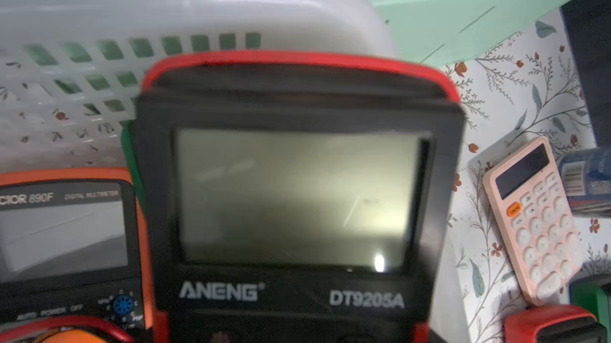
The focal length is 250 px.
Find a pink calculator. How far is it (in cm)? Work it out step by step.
Location: (536, 221)
Edges: (512, 153), (559, 289)
Size in the image = √((559 − 512)² + (289 − 153)²) = 144 px
Actual size ≈ 14.0 cm
Depth = focal length × actual size / size in the image = 250 × 14.0 / 144 = 24.3 cm
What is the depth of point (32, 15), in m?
0.066
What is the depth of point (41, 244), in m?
0.113
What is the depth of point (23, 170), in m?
0.130
